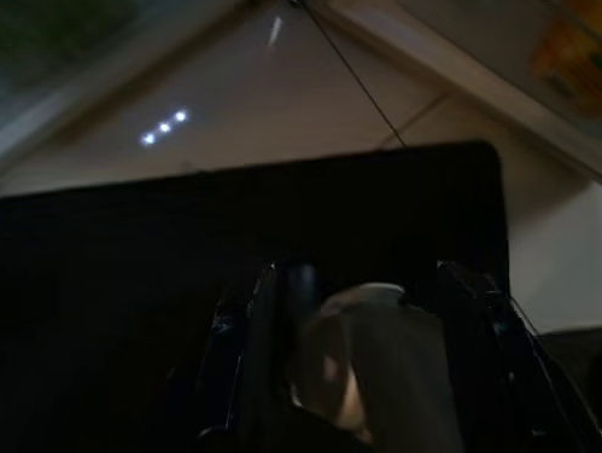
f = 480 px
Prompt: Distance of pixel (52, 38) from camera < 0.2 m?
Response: No

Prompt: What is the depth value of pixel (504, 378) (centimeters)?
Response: 7.3

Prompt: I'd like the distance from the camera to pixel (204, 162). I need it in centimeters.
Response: 62.1

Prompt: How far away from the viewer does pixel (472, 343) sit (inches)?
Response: 3.4

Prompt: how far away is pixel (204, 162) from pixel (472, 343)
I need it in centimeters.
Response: 56.7

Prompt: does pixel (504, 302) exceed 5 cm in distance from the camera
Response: Yes

